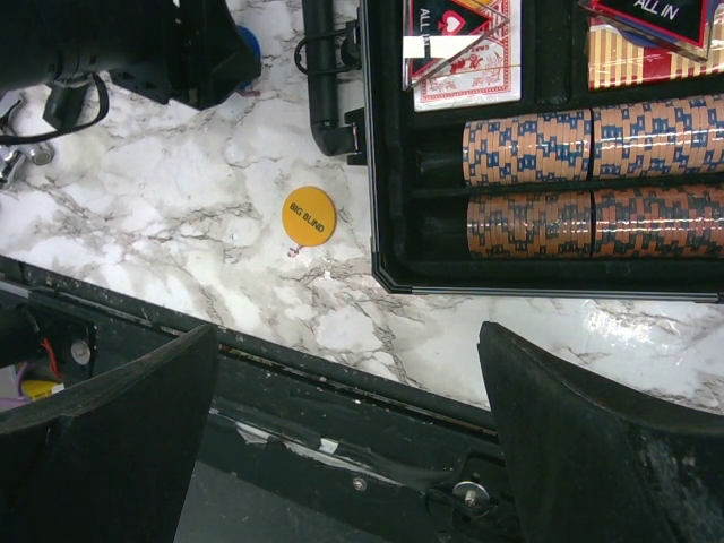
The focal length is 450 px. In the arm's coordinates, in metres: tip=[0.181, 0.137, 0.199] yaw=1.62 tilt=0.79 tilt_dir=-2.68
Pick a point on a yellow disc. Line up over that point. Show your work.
Yellow disc: pixel (310, 214)
Where the gripper would land: (446, 269)
Gap right in the picture ≈ -0.116 m
Gap up in the picture ≈ 0.035 m
Picture right, in the arm's axes = (cos(yaw), sin(yaw)) = (cos(1.62), sin(1.62)) = (-0.049, 0.999)
Picture up, in the arm's axes = (-sin(yaw), cos(yaw)) = (-0.999, -0.049)
Move = gap right × picture right + gap up × picture up = -0.116 × (-0.049, 0.999) + 0.035 × (-0.999, -0.049) = (-0.029, -0.118) m
Goal = tip + move = (0.181, 0.137) + (-0.029, -0.118) = (0.152, 0.019) m
Distance to move = √((-0.029)² + (-0.118)²) = 0.122 m
Lined up to begin with (within 0.02 m)? 0.122 ≥ 0.02, so no
